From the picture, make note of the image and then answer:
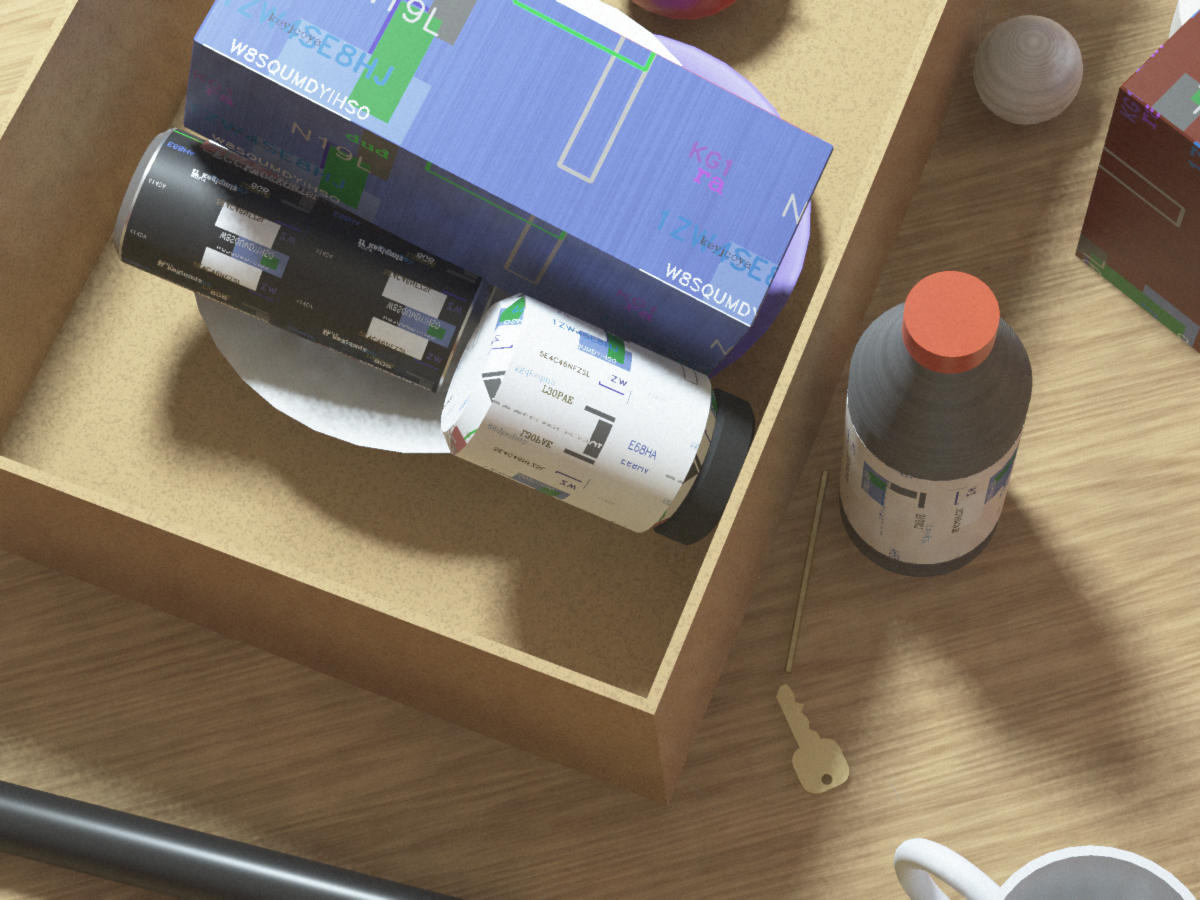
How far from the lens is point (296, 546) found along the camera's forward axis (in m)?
0.919

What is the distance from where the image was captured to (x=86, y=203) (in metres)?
0.943

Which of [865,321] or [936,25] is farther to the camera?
[865,321]

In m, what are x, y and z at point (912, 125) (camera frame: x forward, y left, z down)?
(0.883, -0.114, -0.119)

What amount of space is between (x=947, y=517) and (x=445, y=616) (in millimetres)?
194

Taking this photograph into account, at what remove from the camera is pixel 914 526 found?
85.3 centimetres

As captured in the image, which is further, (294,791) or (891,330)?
(294,791)

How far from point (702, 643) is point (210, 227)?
0.754 feet

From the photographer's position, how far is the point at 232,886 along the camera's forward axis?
0.849 m

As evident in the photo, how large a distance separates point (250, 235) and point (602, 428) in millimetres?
149

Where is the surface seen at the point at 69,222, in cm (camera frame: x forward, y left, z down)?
(93.5, 20.6, -8.8)

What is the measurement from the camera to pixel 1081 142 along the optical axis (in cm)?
96.7

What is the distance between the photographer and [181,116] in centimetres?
99.4

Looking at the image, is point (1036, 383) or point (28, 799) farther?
point (1036, 383)

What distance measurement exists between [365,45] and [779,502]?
22.6 cm

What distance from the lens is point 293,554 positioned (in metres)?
0.918

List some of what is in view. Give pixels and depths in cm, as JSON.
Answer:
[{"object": "ball", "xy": [1028, 69], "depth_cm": 93.5}, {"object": "key", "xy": [812, 749], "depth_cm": 87.6}]

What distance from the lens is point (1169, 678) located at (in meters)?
0.881
